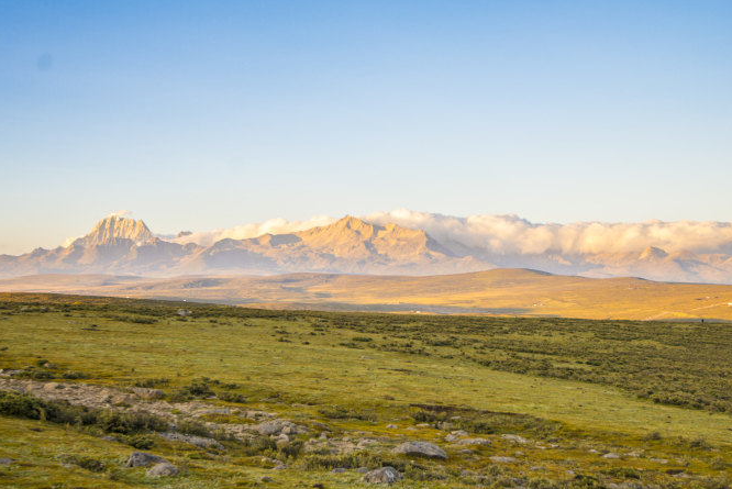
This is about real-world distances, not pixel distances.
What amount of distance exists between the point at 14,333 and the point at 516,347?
56943 mm

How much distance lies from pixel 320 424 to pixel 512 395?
19138mm

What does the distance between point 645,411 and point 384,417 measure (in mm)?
20360

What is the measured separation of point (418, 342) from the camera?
68.5 m

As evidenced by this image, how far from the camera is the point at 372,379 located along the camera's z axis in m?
39.6

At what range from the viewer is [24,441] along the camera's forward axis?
49.5ft

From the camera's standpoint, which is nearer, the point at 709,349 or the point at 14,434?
the point at 14,434

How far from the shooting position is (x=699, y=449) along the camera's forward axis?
76.7 feet

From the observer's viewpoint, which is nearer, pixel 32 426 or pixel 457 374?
pixel 32 426

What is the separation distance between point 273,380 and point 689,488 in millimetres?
26771

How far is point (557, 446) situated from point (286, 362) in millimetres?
27427

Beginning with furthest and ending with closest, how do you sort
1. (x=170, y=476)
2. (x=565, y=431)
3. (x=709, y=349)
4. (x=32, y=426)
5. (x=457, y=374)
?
1. (x=709, y=349)
2. (x=457, y=374)
3. (x=565, y=431)
4. (x=32, y=426)
5. (x=170, y=476)

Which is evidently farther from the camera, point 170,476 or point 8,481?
point 170,476

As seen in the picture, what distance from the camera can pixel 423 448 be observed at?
66.9 ft

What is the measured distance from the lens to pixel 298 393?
31.7 metres

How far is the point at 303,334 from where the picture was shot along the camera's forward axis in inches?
2678

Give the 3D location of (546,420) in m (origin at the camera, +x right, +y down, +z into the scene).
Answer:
(11.31, 11.00, 29.00)

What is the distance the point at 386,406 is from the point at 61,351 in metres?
27.5

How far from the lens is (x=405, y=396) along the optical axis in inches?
1329

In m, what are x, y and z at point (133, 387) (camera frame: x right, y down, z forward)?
(-13.12, 8.37, 29.58)

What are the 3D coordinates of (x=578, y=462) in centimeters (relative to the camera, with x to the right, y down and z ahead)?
(959, 982, 2071)

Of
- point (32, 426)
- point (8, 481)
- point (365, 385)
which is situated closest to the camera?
point (8, 481)

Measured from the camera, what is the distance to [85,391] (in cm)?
2697
